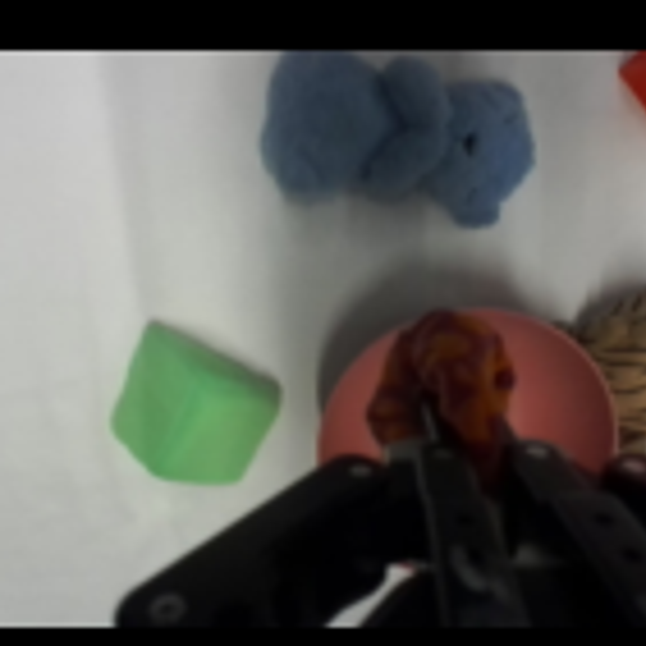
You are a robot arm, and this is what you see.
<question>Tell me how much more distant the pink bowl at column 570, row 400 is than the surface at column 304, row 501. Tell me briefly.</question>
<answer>The pink bowl at column 570, row 400 is 9.1 in farther back.</answer>
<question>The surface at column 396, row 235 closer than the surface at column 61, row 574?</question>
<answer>Yes.</answer>
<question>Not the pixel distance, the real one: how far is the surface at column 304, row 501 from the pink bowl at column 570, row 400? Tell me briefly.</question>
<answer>~11.0 in</answer>
